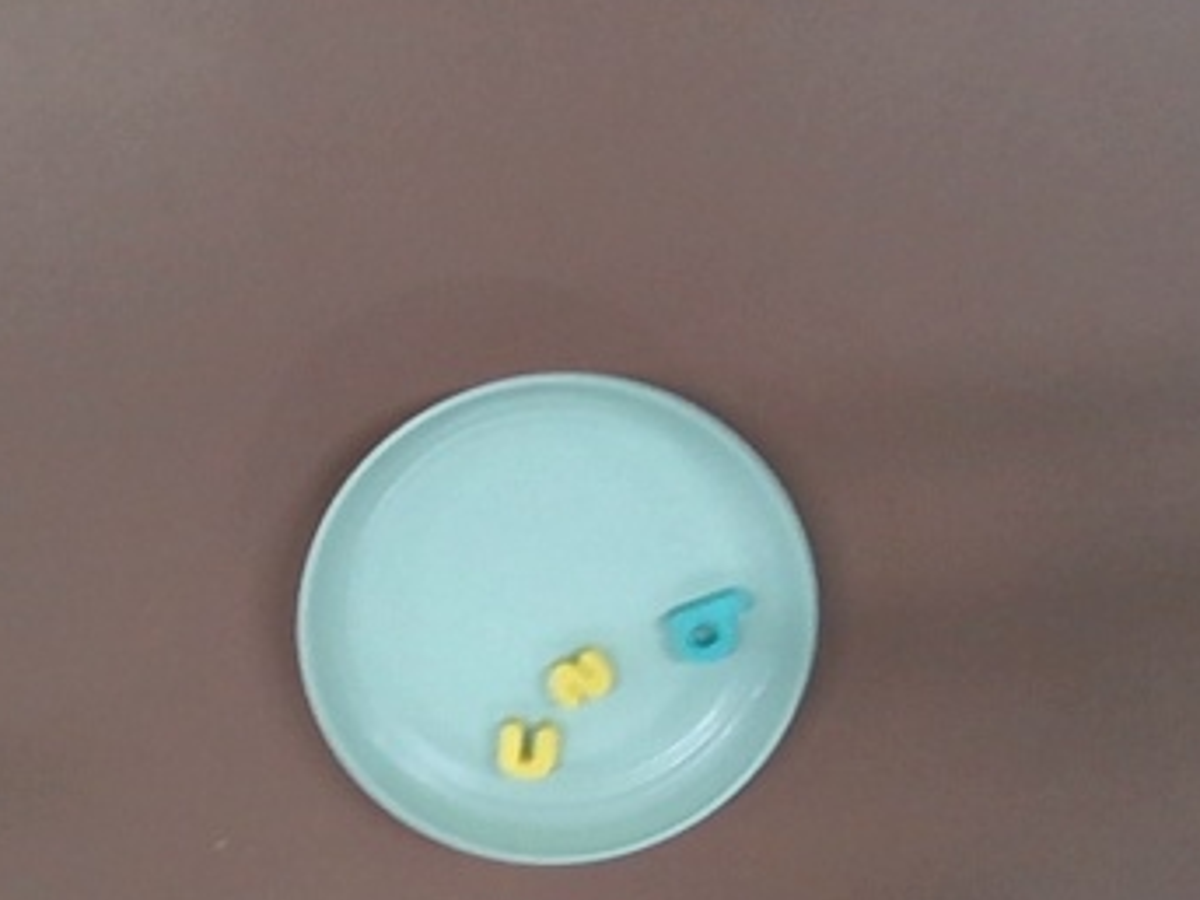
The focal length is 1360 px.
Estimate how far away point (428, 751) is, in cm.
55.0
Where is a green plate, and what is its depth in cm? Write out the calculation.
Pixel: (533, 527)
Endpoints: (299, 619), (816, 619)
Apparent size = 816 - 299 = 517 px
Actual size ≈ 19.8 cm
Distance = focal length · actual size / apparent size = 1360 · 19.8 / 517 = 52.1 cm
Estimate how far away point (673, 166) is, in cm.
49.1
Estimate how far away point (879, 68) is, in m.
0.48
